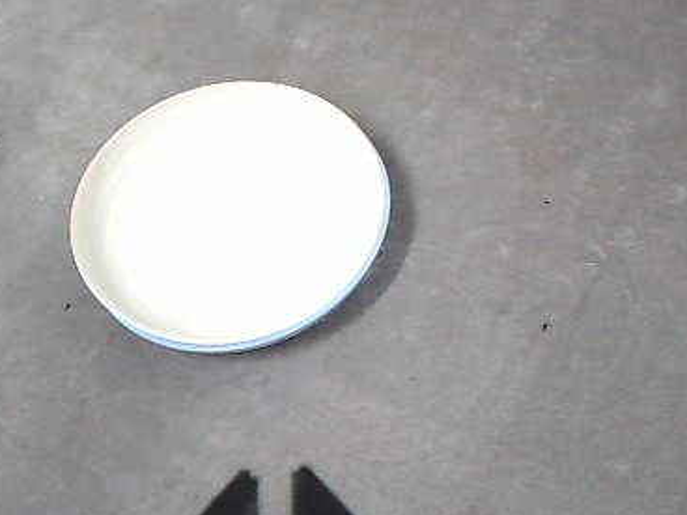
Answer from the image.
Query: Find the white plate. Give the pixel, then the depth in millimetres. (Use "None" if it's out of view.)
Result: [228, 209], 545 millimeters
